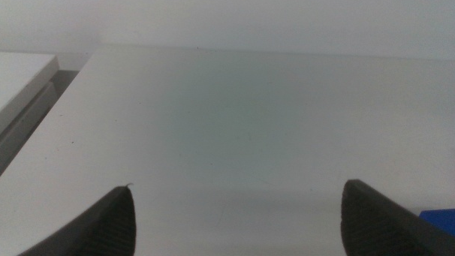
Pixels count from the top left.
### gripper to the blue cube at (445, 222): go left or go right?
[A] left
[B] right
[B]

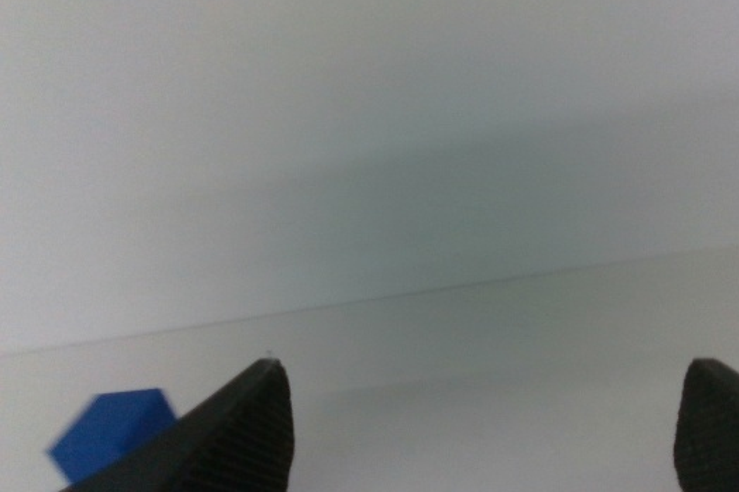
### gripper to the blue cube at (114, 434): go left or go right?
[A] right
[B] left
[B]

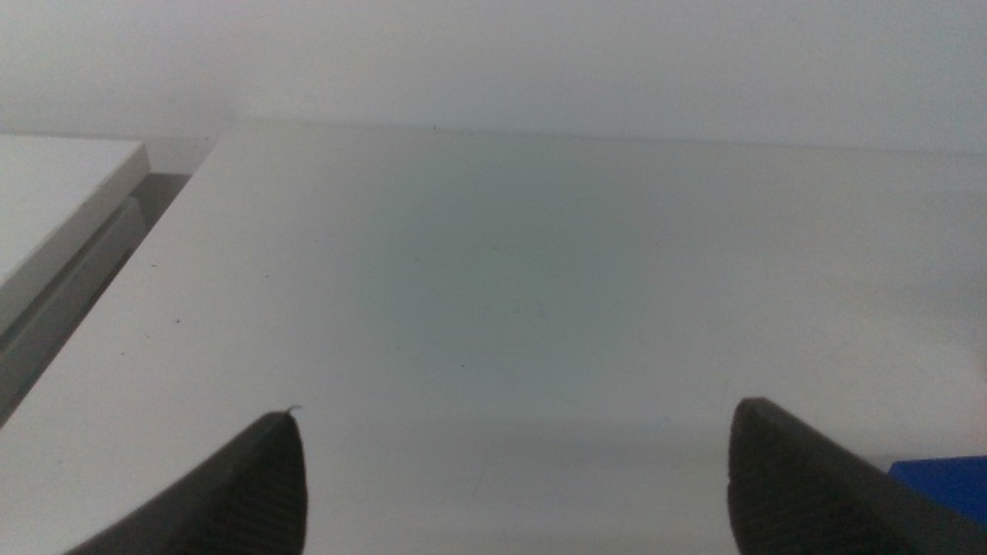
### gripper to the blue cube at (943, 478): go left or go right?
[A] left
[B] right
[B]

